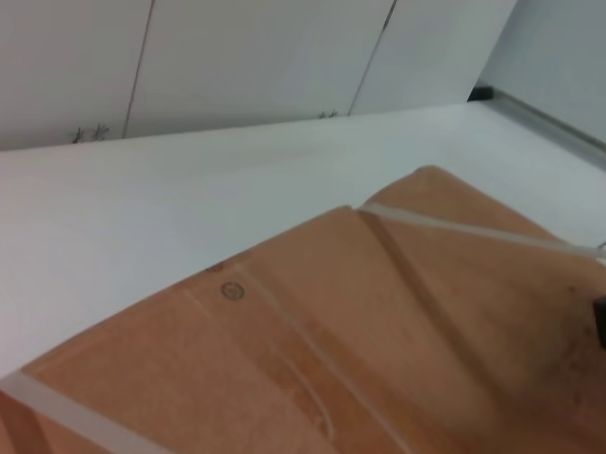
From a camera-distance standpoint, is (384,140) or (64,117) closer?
(64,117)

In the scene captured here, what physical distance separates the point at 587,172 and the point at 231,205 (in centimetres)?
71.2

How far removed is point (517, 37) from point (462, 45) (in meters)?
0.16

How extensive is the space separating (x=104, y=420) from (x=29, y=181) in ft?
1.06

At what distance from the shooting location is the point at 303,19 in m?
0.83

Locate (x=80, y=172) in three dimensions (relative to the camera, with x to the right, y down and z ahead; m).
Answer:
(-0.222, -0.055, 0.684)

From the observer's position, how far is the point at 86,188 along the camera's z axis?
2.174ft

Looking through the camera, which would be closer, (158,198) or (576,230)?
(158,198)

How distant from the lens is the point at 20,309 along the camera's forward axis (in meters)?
0.50

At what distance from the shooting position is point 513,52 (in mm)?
1266

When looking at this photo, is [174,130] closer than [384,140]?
Yes

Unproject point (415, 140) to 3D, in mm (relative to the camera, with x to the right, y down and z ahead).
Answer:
(172, -132, 1045)

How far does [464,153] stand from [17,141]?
0.66 meters

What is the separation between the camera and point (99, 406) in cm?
40.9

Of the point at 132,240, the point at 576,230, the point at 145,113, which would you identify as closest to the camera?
the point at 132,240

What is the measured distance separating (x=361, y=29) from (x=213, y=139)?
0.27m

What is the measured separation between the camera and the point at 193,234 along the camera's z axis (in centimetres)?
65.0

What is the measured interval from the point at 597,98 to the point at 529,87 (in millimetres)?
124

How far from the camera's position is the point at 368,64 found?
0.99 m

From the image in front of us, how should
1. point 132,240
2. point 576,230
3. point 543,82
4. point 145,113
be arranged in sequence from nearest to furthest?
point 132,240, point 145,113, point 576,230, point 543,82

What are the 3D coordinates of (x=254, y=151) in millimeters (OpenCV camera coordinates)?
(-60, -93, 839)

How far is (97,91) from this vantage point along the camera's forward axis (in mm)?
702

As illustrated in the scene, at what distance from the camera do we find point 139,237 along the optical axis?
0.62 m
